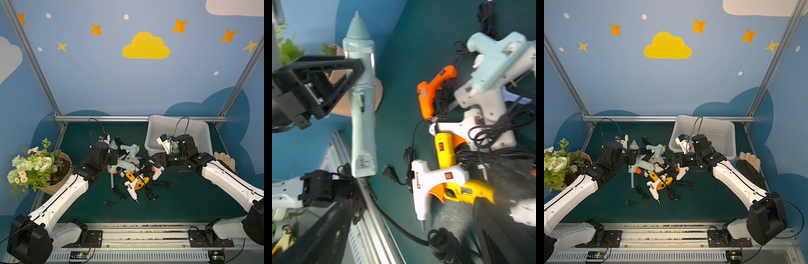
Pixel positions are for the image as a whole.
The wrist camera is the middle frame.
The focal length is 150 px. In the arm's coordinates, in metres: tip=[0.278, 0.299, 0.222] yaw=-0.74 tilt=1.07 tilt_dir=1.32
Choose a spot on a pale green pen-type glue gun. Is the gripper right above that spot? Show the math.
Pale green pen-type glue gun: pixel (362, 118)
Going straight down, the gripper lands at: (494, 205)
Offset right in the picture ≈ -0.091 m
Offset up in the picture ≈ 0.095 m
Picture right, in the arm's axes = (cos(yaw), sin(yaw)) = (cos(-0.74), sin(-0.74)) = (0.738, -0.674)
Picture up, in the arm's axes = (-sin(yaw), cos(yaw)) = (0.674, 0.738)
Move = offset right * picture right + offset up * picture up = -0.091 * (0.738, -0.674) + 0.095 * (0.674, 0.738) = (-0.003, 0.131) m
Target = tip + move = (0.278, 0.299) + (-0.003, 0.131) = (0.275, 0.430) m
Distance to move = sqrt((-0.003)^2 + 0.131^2) = 0.131 m
Lined up (within 0.02 m)? 0.131 >= 0.02, so no
